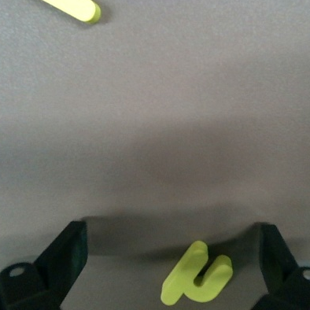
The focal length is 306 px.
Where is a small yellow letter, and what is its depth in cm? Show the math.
Location: (194, 274)
Endpoints: (176, 265), (216, 295)
Size in pixels = √((216 - 176)² + (295 - 265)²) = 50 px
Real size ≈ 2.3 cm
Depth = focal length × real size / size in pixels = 306 × 2.3 / 50 = 14.1 cm
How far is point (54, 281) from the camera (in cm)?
11.7
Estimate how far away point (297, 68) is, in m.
0.126
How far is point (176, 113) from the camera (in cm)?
13.0
